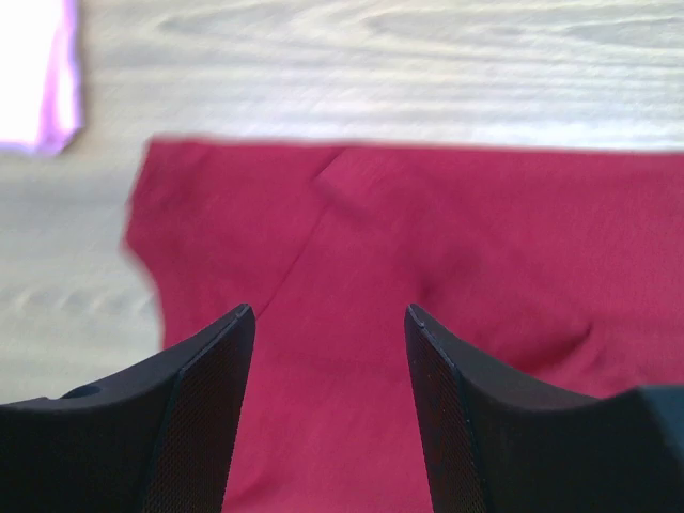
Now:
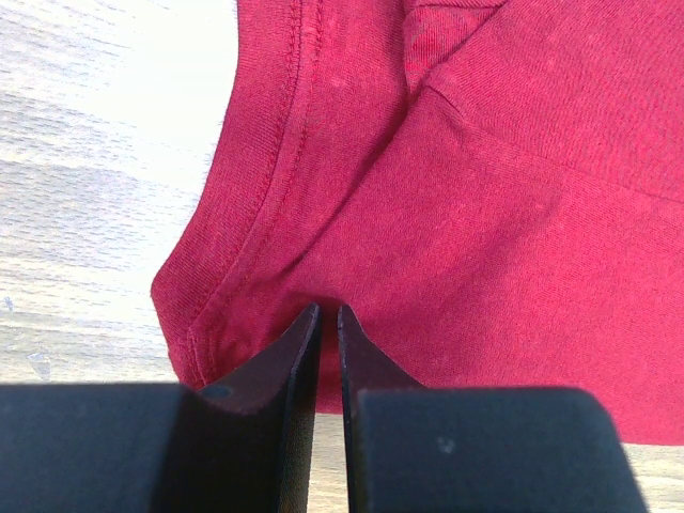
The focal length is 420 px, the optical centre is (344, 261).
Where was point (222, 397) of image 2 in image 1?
on the gripper
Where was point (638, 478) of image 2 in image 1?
on the gripper
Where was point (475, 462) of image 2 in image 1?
on the gripper
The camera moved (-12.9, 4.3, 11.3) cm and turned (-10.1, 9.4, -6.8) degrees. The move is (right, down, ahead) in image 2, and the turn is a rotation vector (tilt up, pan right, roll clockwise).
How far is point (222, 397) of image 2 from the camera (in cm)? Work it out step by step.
Match in image 1: it moves with the camera, so can't triangulate
Depth: about 7.1 cm
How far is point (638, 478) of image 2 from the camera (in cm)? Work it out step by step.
Match in image 1: it moves with the camera, so can't triangulate
Depth: about 2.9 cm
